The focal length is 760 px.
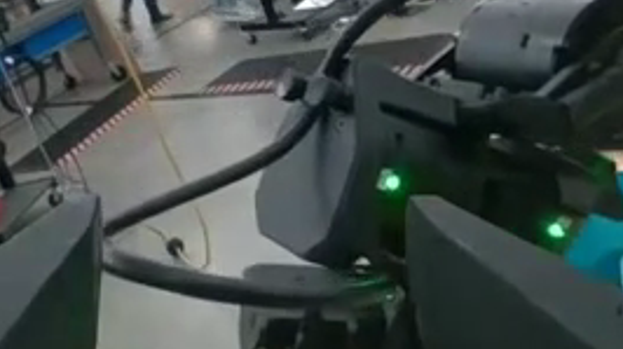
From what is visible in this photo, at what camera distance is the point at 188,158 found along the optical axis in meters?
3.423

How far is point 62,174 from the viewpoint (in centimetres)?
365.2

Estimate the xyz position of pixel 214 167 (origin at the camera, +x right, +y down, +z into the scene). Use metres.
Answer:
(-0.425, -0.032, 3.260)

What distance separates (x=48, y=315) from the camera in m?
0.075

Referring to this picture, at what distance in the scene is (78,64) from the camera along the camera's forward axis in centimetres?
505.3

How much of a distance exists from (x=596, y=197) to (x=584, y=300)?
0.855ft

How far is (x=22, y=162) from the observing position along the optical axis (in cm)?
378.1

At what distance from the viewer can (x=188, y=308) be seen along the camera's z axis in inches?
94.09

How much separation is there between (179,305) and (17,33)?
2487mm

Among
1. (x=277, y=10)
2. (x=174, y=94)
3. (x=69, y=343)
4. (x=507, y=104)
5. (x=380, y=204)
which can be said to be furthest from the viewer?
(x=277, y=10)

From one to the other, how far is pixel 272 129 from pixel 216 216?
67.9cm

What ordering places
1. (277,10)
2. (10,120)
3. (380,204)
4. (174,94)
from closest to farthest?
(380,204) → (10,120) → (174,94) → (277,10)

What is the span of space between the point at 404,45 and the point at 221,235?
1545 millimetres

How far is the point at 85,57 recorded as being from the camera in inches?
197.93

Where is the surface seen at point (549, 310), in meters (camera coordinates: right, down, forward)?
(0.022, 0.013, 0.078)

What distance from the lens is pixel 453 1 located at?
4.140m

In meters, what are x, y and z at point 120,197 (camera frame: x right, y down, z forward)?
(-0.834, 0.104, 3.251)

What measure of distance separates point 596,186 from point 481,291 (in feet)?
0.823

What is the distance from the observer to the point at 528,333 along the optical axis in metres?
0.082

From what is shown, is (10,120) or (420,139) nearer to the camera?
(420,139)

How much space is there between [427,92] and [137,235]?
2.751 meters

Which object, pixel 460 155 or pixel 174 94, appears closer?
pixel 460 155

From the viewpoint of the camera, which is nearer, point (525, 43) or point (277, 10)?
point (525, 43)
